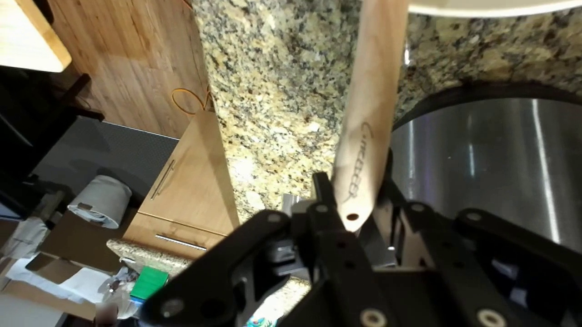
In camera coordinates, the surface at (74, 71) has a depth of 190.8 centimetres.
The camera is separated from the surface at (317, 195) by 14.7 centimetres.
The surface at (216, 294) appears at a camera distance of 8.5 centimetres.
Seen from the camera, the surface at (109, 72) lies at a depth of 183.0 centimetres.
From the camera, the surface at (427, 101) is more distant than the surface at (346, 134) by 17.2 centimetres.
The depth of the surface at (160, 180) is 145.3 centimetres.
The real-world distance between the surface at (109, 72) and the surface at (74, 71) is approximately 25.4 centimetres.
